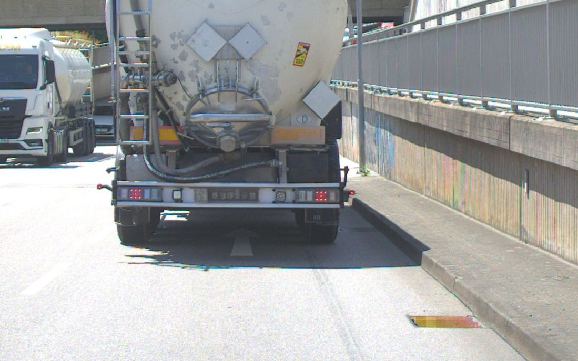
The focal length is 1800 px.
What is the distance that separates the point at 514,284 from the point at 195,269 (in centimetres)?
411

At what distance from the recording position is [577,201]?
15.9 m

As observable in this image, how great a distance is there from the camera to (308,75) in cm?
1814

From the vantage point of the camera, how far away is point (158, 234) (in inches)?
794

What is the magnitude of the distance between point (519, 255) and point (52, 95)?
3394 cm

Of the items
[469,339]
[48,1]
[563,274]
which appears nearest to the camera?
[469,339]

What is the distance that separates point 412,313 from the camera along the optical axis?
13519mm

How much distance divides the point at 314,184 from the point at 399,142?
18.9m

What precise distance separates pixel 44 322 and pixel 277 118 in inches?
204

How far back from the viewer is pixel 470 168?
24.4 meters

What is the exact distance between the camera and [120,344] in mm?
11758

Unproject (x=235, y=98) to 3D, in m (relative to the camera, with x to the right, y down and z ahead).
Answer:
(-0.52, -0.81, 17.78)

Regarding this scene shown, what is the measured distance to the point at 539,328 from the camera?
11649mm

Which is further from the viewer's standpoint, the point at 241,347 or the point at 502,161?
the point at 502,161

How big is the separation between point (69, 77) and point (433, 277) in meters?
34.4

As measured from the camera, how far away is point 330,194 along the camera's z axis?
1779cm

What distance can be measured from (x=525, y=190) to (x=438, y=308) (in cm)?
551

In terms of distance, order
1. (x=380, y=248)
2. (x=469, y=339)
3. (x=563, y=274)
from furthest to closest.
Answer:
1. (x=380, y=248)
2. (x=563, y=274)
3. (x=469, y=339)

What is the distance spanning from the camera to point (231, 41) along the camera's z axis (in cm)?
1775

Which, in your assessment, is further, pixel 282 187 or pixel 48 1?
pixel 48 1

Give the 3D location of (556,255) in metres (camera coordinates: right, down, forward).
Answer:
(2.48, 0.69, 16.77)

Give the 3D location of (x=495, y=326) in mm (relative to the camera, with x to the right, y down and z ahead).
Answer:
(1487, 1043, 13006)

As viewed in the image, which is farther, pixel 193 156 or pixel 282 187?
pixel 193 156
